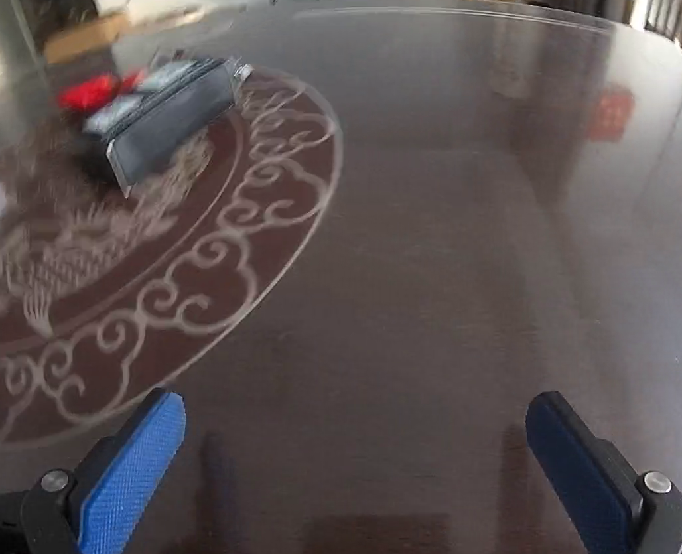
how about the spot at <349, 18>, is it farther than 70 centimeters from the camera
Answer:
Nope.
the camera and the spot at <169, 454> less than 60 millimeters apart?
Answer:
Nope.
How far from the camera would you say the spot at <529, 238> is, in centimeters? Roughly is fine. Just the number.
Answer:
15
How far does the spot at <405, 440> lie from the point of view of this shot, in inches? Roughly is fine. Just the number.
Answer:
4
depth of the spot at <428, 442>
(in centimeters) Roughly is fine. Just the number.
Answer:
11
